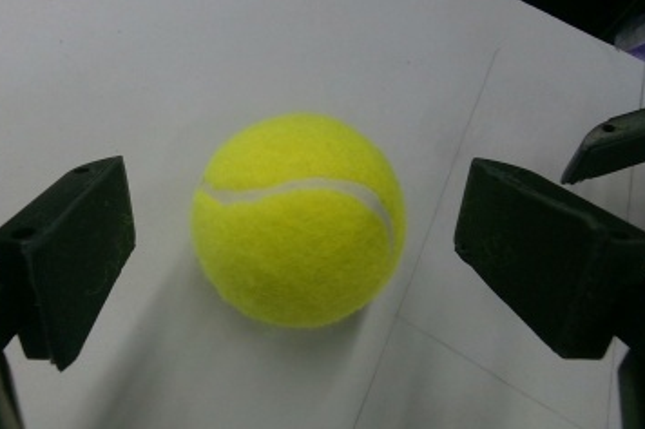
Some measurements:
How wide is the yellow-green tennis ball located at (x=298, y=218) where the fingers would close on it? 61 mm
